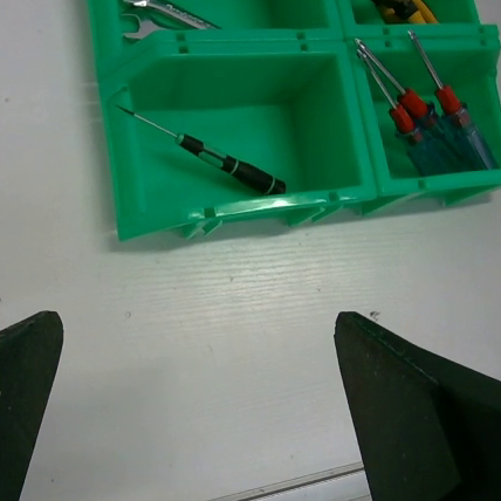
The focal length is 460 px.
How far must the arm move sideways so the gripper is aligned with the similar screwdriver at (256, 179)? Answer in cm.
It's 3.9 cm to the right.
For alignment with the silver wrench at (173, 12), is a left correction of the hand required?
yes
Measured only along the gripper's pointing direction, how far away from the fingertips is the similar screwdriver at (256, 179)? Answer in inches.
I'd say 7.8 in.
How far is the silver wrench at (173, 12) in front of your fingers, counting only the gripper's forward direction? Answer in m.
The silver wrench at (173, 12): 0.328 m.
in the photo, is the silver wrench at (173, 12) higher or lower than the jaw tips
The silver wrench at (173, 12) is higher in the photo.
